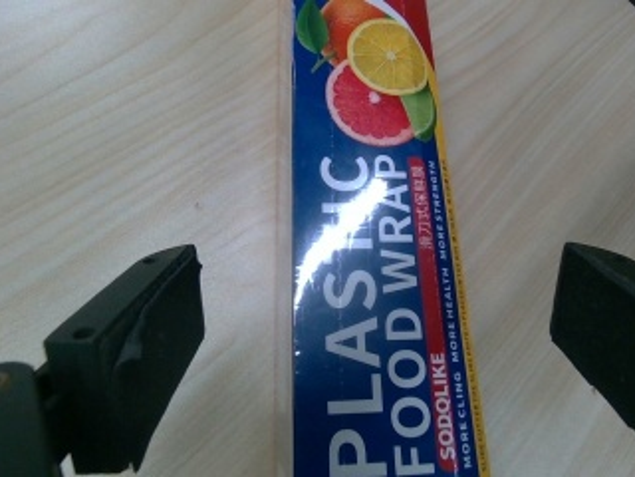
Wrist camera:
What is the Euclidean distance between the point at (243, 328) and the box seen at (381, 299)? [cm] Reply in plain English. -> Measured point to point, the point at (243, 328) and the box seen at (381, 299) are 6.4 cm apart.
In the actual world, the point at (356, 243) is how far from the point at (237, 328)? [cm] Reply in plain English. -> A straight line from the point at (356, 243) to the point at (237, 328) would be 6.3 cm long.
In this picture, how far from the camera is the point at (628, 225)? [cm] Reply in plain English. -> The distance from the camera to the point at (628, 225) is 20.7 cm.
